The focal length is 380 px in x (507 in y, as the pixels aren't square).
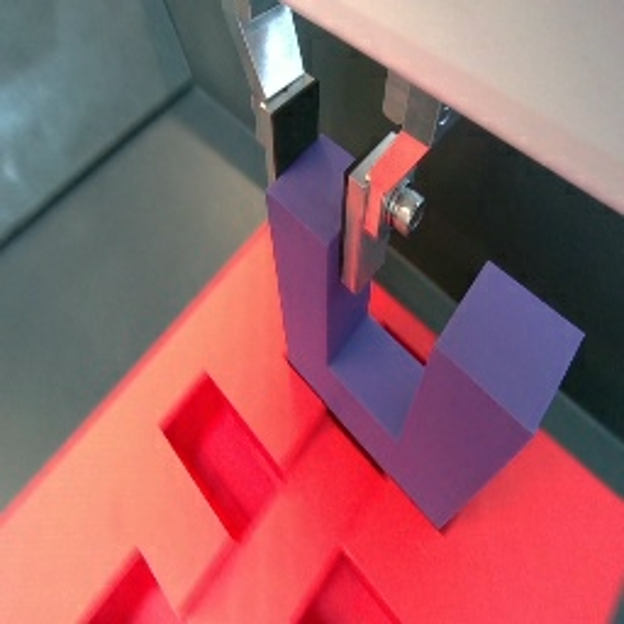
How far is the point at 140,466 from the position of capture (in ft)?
0.66

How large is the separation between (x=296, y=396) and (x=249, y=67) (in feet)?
0.41

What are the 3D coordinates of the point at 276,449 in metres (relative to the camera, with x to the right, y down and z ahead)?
(-0.015, 0.054, 0.197)

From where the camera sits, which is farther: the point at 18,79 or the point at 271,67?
the point at 18,79

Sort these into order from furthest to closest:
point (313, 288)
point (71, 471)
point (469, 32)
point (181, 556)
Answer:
point (71, 471) > point (181, 556) > point (313, 288) > point (469, 32)

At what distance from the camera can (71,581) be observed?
7.09 inches

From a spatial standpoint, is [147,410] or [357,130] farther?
[357,130]

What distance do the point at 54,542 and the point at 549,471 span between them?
0.24m

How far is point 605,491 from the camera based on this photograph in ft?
0.57

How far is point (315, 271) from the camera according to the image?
142mm

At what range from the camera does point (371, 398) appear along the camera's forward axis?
6.95 inches

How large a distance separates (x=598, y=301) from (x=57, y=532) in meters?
0.30

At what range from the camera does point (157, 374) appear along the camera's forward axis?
220 millimetres

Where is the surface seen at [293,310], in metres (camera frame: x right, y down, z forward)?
(-0.005, 0.000, 0.176)

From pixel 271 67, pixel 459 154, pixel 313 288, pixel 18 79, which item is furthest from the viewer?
pixel 18 79

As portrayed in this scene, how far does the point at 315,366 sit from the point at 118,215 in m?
0.25

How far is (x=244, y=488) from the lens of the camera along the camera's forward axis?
9.27 inches

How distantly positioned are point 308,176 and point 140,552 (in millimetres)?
157

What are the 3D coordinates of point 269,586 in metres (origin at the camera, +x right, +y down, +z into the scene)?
(-0.017, 0.098, 0.180)

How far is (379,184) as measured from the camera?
10.9 cm

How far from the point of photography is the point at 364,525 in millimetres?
179

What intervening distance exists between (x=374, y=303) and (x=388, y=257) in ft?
0.28

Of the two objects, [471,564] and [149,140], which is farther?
[149,140]
